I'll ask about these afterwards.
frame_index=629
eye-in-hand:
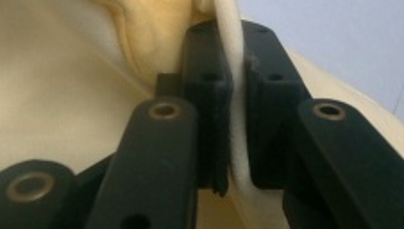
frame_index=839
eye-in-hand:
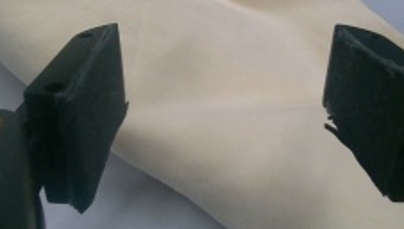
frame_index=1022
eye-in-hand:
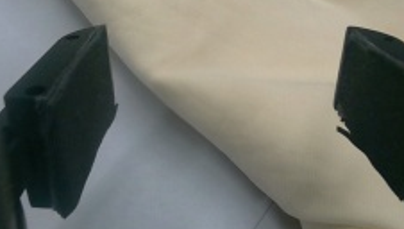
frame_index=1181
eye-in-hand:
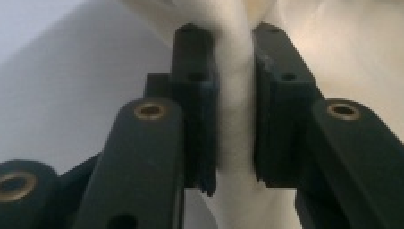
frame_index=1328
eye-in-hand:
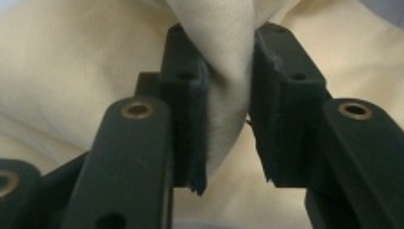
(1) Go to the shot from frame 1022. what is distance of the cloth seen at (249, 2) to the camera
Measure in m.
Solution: I'd say 0.169m.
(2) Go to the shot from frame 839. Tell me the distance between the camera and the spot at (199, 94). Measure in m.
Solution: That's 0.146m.
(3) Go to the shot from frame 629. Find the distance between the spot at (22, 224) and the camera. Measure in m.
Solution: 0.056m, roughly.
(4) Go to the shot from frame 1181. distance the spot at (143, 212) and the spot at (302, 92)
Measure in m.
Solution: That's roughly 0.044m.
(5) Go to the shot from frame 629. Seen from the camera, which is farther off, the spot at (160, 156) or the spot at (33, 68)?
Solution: The spot at (33, 68) lies farther out.
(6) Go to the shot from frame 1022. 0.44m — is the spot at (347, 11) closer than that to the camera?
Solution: Yes.
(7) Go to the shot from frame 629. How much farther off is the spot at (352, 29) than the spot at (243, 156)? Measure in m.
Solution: The spot at (352, 29) sits 0.094m further back.
